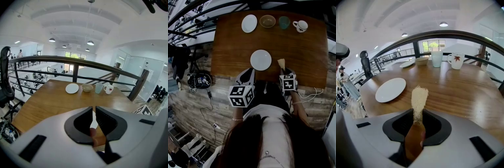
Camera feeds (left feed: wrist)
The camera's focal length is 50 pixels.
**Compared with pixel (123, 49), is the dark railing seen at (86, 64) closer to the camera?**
yes

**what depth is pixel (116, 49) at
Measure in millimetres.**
2309 millimetres

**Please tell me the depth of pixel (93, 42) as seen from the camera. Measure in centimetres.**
259.8 centimetres

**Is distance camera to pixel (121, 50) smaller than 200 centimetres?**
no

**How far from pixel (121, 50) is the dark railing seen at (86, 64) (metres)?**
3.657 metres

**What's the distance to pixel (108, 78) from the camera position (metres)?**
2.152 metres

